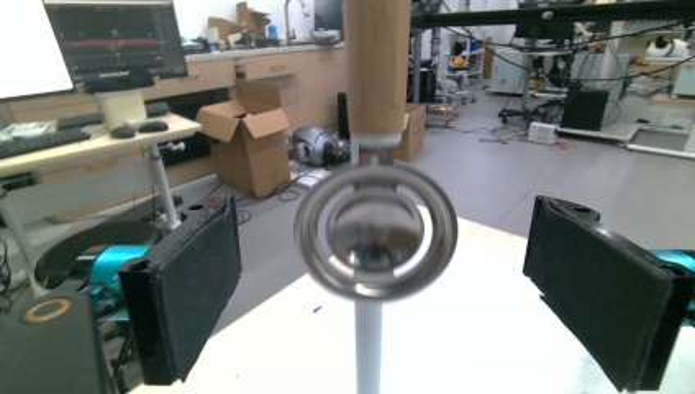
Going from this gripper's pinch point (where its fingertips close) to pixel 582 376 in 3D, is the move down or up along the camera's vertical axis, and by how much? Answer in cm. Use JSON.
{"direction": "down", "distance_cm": 18.0}

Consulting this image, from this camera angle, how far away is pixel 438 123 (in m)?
3.610

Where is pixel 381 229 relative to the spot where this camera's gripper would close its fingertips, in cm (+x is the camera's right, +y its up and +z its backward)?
(0.4, -0.6, -3.5)

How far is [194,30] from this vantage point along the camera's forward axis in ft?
8.016

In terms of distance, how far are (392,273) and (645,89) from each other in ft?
18.499

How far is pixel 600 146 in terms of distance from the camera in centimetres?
284.2

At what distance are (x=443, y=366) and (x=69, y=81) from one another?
5.388 ft

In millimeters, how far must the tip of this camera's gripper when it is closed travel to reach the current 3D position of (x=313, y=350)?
346

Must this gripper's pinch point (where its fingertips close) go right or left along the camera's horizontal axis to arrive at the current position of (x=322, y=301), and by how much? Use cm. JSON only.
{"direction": "left", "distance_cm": 4.5}

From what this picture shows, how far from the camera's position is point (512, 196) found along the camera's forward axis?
211.3 cm

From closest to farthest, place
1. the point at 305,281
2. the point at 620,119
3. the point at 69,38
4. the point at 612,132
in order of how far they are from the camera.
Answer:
the point at 305,281
the point at 69,38
the point at 612,132
the point at 620,119

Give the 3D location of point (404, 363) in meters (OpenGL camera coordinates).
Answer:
(0.061, -0.181, -0.385)

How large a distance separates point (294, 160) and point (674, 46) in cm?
274.6

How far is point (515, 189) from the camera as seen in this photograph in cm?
218.7

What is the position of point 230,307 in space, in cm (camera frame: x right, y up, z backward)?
(-44.9, -42.3, -135.7)

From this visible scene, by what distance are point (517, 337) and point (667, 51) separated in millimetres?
3086

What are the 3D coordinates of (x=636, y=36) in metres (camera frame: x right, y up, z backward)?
(2.391, 1.322, -2.922)

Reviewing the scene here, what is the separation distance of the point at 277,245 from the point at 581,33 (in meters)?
3.292

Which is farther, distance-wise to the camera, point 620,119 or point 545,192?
point 620,119

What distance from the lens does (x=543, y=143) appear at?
2.955m

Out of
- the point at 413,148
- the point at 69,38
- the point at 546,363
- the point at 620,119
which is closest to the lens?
the point at 546,363

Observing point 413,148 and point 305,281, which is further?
point 413,148

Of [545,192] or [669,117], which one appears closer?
[545,192]

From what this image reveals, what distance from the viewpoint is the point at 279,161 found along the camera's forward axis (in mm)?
2268

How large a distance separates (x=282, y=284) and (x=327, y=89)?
2149 millimetres

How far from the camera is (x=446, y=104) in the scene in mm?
4225

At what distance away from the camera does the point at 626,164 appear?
8.088 feet
